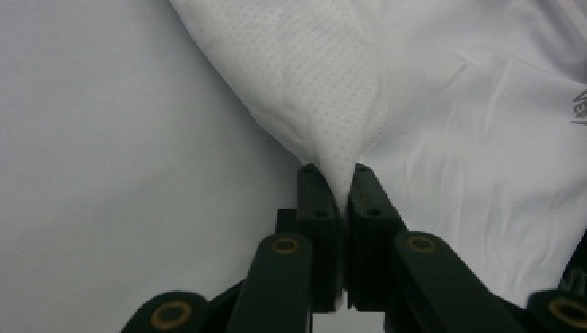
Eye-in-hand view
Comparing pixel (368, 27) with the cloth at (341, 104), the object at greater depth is pixel (368, 27).
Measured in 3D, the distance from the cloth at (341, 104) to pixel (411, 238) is 4.6 cm.
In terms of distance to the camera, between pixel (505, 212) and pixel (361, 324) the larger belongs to pixel (505, 212).
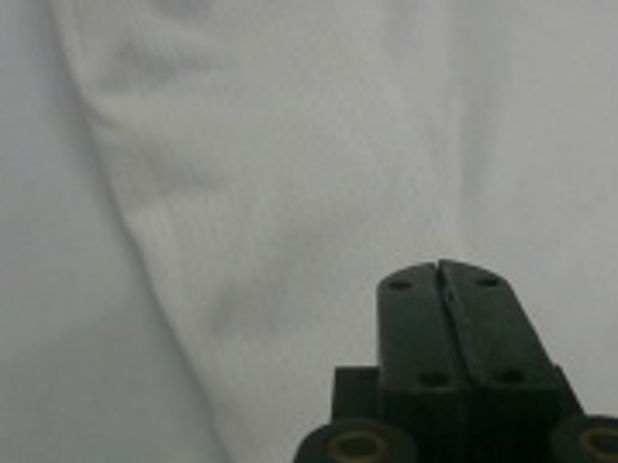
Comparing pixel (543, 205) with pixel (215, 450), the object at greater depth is pixel (543, 205).
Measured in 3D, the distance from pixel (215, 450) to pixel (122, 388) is 2.1 cm.
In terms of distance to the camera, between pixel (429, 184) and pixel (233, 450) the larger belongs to pixel (429, 184).
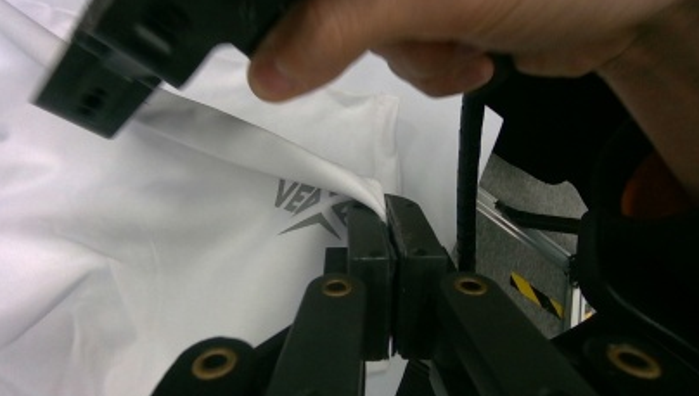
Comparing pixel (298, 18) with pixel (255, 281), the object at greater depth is pixel (255, 281).
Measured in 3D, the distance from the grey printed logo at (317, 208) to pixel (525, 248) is 117.8 cm.
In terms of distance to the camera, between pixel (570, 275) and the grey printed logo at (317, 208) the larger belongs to pixel (570, 275).
